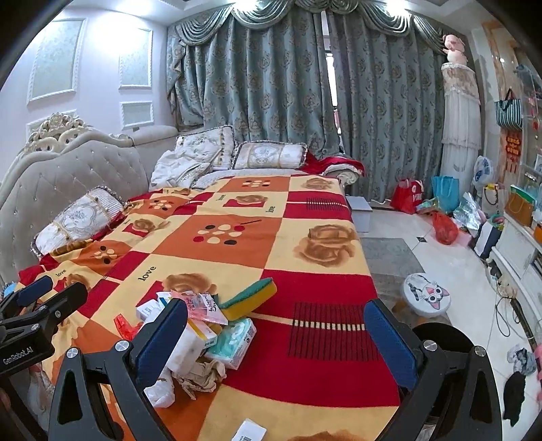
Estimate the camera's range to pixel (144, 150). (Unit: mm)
It's 1510 mm away.
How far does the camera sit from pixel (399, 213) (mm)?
Pixel (399, 213) sits about 1847 mm away.
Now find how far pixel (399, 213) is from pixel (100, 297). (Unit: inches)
About 90.9 in apart.
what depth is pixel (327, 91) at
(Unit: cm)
Roughly 156.1 cm from the viewpoint.
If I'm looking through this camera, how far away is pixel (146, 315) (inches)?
About 10.3 in from the camera.
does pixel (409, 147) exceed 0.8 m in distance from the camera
Yes
